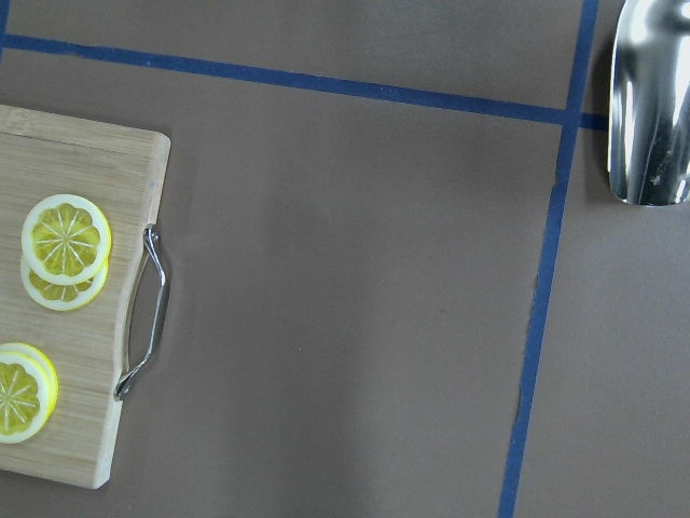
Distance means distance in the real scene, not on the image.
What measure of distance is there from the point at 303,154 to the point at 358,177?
0.041 m

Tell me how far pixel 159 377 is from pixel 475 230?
24.2cm

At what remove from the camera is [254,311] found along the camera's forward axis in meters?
0.346

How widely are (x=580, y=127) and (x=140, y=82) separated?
0.304m

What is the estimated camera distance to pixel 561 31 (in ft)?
1.097

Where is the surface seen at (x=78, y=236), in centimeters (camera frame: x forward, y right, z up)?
(33.0, -17.8, 1.3)

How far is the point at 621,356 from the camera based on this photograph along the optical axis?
13.12 inches

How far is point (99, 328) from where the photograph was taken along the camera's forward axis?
1.108ft

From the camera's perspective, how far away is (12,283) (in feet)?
1.115

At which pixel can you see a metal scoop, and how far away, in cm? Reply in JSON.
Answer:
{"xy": [649, 103], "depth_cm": 31.2}

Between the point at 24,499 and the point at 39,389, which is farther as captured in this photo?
the point at 24,499

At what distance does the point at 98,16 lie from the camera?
1.152 feet

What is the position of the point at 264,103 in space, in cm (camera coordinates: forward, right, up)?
(34.5, -5.7, 10.7)

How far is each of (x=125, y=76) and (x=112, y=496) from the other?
297 millimetres

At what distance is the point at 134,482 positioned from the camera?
35.0cm

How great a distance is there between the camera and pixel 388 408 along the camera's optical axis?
0.342m
